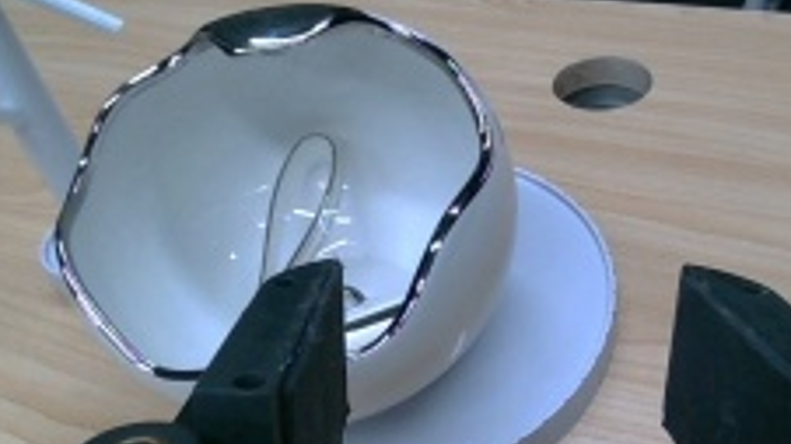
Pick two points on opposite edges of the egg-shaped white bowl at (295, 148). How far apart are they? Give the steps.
Real span ≈ 13.6 cm
Opposite edges: (75, 176), (513, 234)
Span in pixels = sqrt((513 - 75)^2 + (234 - 176)^2) = 442 px
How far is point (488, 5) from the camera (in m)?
0.463
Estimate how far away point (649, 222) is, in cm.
31.4
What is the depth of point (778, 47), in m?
0.387
